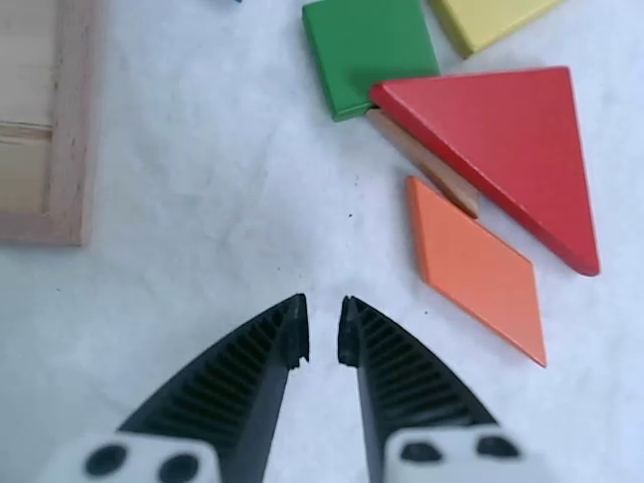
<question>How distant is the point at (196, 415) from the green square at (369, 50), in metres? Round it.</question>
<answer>Around 0.11 m</answer>
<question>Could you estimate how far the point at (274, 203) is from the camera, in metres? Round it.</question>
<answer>Around 0.15 m</answer>
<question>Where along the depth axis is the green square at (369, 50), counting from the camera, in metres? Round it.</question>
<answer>Around 0.14 m</answer>
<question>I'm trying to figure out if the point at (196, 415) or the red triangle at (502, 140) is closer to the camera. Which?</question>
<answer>The point at (196, 415)</answer>
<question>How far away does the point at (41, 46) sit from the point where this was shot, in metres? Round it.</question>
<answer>Around 0.14 m</answer>
